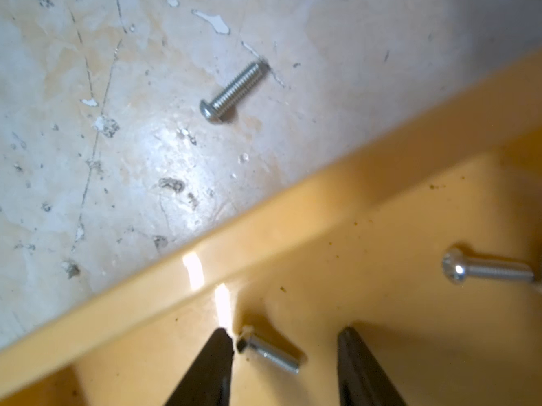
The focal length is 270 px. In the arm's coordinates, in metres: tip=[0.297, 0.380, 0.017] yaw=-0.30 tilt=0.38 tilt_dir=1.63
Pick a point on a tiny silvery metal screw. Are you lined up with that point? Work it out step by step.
Tiny silvery metal screw: pixel (235, 90)
Spot straight below the gripper: (282, 341)
Offset right in the picture ≈ -0.017 m
Offset up in the picture ≈ 0.081 m
Picture right, in the arm's axes = (cos(yaw), sin(yaw)) = (cos(-0.30), sin(-0.30)) = (0.955, -0.296)
Picture up, in the arm's axes = (-sin(yaw), cos(yaw)) = (0.296, 0.955)
Move = offset right · picture right + offset up · picture up = -0.017 · (0.955, -0.296) + 0.081 · (0.296, 0.955) = (0.008, 0.082) m
Goal = tip + move = (0.297, 0.380) + (0.008, 0.082) = (0.305, 0.462) m
Distance to move = √(0.008² + 0.082²) = 0.082 m
Lined up (within 0.02 m)? 0.082 ≥ 0.02, so no
